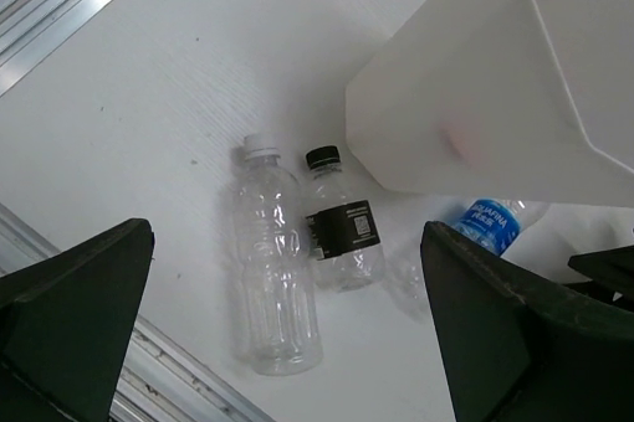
For alignment with the unlabelled bottle at column 270, row 227, the direction of travel is left.
To grasp the short black-capped bottle at column 348, row 251, the jaws have to slide right.
Measured along the approach axis, the fingertips are short of the unlabelled bottle at column 270, row 227 by fifteen centimetres.
The approach-axis offset between the TCP and the short black-capped bottle at column 348, row 251 is fourteen centimetres.
